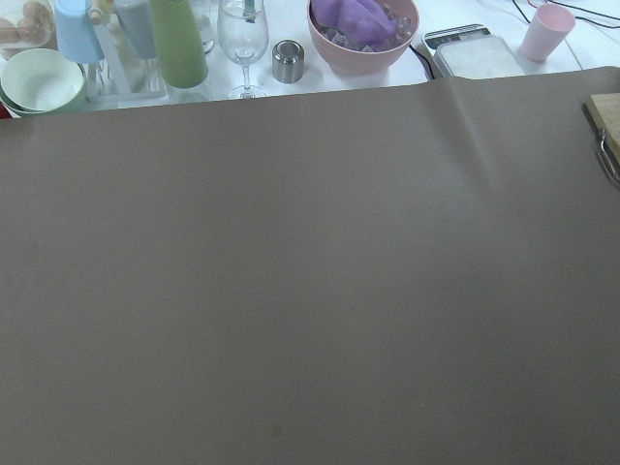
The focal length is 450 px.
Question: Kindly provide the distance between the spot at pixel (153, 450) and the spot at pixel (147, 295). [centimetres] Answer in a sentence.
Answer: From the spot at pixel (153, 450) to the spot at pixel (147, 295) it is 16.8 centimetres.

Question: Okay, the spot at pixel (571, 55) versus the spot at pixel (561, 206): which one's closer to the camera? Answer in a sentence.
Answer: Looking at the spot at pixel (571, 55) and the spot at pixel (561, 206), the camera sits closer to the spot at pixel (561, 206).

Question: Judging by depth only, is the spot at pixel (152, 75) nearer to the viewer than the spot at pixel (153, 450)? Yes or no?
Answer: no

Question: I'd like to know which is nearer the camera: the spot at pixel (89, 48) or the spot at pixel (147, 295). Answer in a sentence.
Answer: Comparing how far the spot at pixel (89, 48) and the spot at pixel (147, 295) are from the camera, the nearer is the spot at pixel (147, 295).

